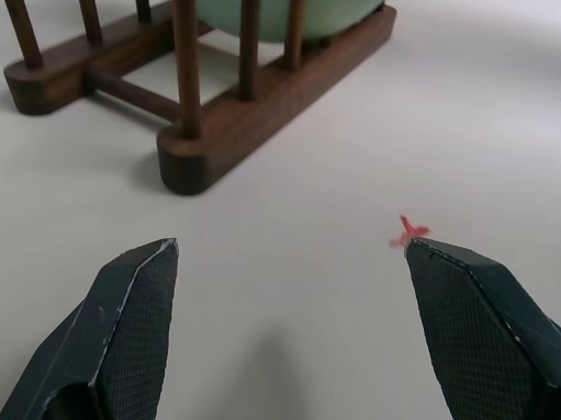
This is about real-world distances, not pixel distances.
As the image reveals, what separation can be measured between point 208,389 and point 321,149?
124 mm

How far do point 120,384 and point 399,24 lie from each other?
0.321 m

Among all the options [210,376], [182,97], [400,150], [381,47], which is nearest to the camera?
[210,376]

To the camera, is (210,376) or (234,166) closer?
(210,376)

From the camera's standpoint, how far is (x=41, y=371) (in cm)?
5.9

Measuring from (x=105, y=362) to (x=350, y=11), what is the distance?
0.652ft

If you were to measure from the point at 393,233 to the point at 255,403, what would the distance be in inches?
3.33

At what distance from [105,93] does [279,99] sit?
0.286 feet

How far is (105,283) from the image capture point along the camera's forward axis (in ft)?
0.239

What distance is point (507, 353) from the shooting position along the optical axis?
0.067m

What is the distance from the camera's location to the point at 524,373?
63mm

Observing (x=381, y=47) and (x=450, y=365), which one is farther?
(x=381, y=47)

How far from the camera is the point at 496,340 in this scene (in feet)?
0.227

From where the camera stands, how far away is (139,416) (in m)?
0.071

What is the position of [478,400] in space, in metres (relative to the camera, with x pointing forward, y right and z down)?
(0.074, 0.033, 0.032)

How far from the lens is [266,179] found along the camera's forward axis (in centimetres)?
18.6

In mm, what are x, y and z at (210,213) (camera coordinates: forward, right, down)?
(167, -27, 1)

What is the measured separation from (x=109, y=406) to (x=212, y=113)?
14.2 cm

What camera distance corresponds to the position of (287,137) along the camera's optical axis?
209 millimetres

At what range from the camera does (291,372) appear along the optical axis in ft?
0.399

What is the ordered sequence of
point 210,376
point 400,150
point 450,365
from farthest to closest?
point 400,150 → point 210,376 → point 450,365

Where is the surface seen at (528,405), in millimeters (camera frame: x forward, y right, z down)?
(63, 35, 28)
